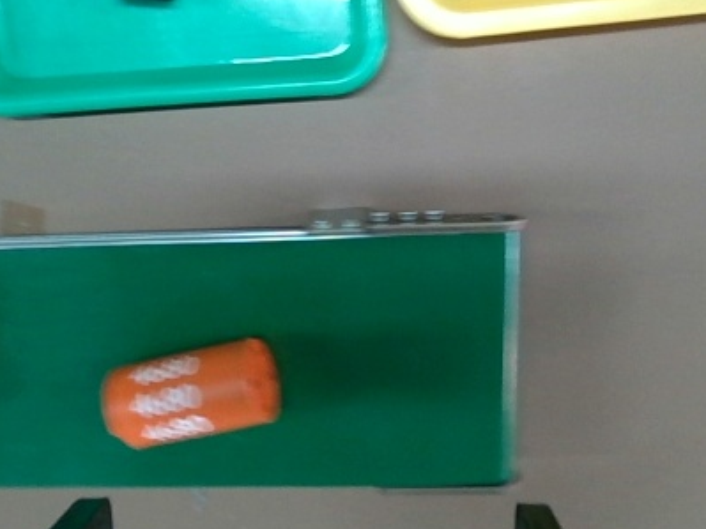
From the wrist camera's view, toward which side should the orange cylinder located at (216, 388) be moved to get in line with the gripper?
right
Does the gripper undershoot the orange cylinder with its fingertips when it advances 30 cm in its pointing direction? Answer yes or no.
no
